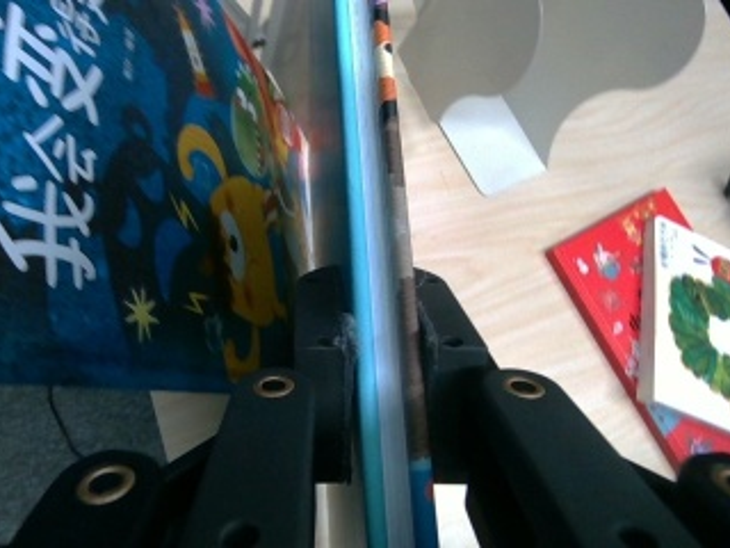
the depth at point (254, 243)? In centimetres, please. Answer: around 25.9 centimetres
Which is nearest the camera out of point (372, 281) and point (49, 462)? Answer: point (372, 281)
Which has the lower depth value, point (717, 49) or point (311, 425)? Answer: point (311, 425)
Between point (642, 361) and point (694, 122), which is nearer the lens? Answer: point (642, 361)
